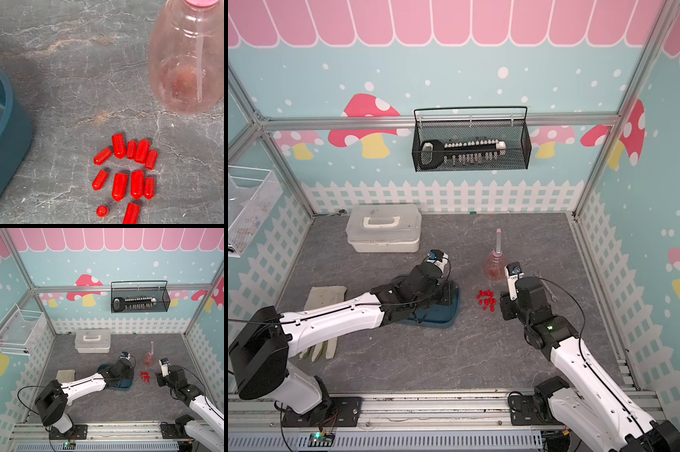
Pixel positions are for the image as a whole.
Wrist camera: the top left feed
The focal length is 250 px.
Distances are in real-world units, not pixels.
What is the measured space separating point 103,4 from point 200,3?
0.212m

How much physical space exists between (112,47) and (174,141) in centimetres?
13.7

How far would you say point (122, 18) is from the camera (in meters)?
0.341

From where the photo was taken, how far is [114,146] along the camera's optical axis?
0.258 meters

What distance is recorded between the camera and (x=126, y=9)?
1.136 feet

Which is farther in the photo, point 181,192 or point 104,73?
point 104,73

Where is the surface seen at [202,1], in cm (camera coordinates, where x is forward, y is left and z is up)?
(16.6, -6.3, 7.1)

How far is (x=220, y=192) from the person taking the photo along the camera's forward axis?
0.743 feet

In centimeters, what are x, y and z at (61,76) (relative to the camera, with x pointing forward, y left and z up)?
(31.6, 5.4, 3.9)

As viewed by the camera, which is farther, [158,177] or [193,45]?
[158,177]

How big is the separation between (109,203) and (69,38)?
0.199 metres

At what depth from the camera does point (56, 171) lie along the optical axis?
0.878ft

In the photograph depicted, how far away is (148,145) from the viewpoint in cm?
25.3

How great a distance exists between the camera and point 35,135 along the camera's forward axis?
28.9 centimetres

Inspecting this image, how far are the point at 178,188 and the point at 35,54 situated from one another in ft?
0.745

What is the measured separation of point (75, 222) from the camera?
0.798ft

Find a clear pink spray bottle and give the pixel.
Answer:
(193,56)
